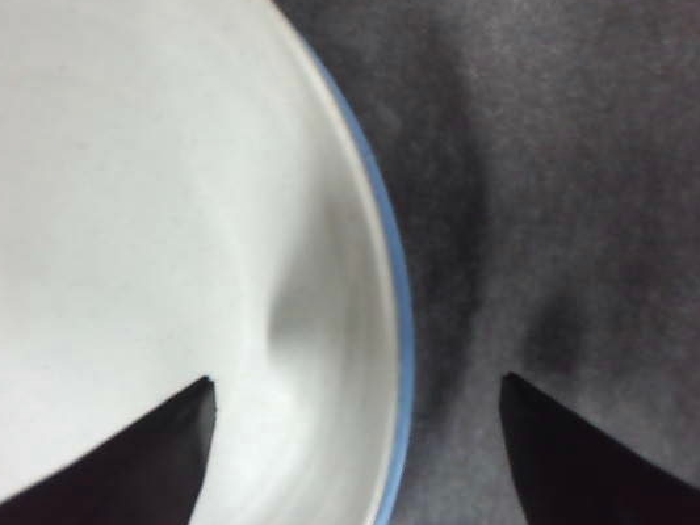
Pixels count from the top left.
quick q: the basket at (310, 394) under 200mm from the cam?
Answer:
I don't see any basket in this image.
Give me the depth of the white plate at (124, 202). Reply in plain English.
Answer:
The scene depth at the white plate at (124, 202) is 165mm.
Give the pixel coordinates of the desk.
Answer:
(608, 176)
Tell me the distance from the viewpoint to the spot at pixel (464, 192). Reply in plain English.
Answer:
The spot at pixel (464, 192) sits 137mm from the camera.
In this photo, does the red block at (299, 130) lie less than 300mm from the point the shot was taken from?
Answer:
I'd need a view that shows the red block, and this one doesn't.
For this image, determine the depth of the spot at pixel (104, 3). Reply in plain English.
Answer:
Seen from the camera, the spot at pixel (104, 3) lies at a depth of 152mm.
